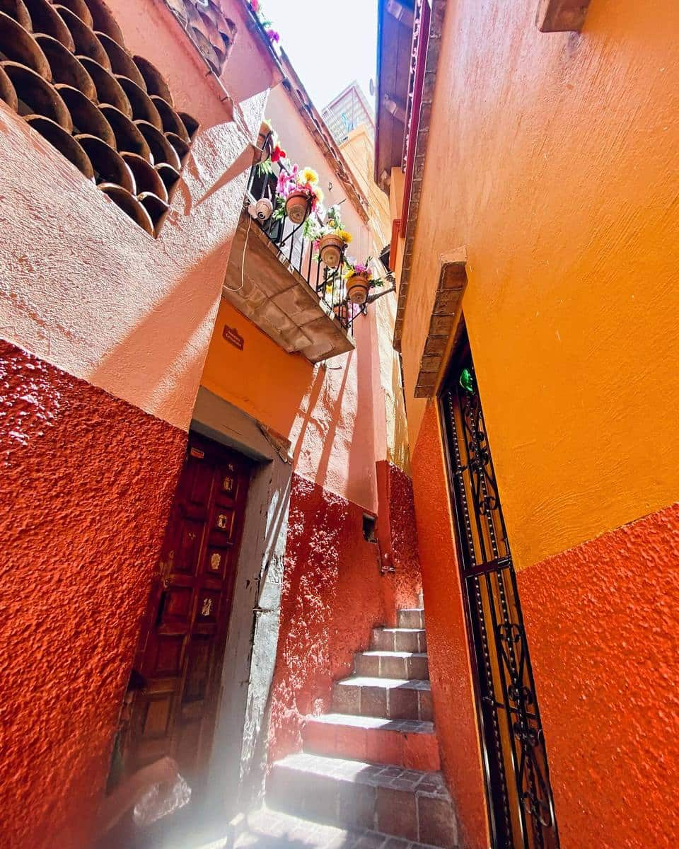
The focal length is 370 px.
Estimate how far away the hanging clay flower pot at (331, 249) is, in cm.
421.1
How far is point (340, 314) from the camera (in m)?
4.84
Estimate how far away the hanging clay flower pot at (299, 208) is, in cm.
369.7
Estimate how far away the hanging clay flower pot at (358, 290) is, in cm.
472.7
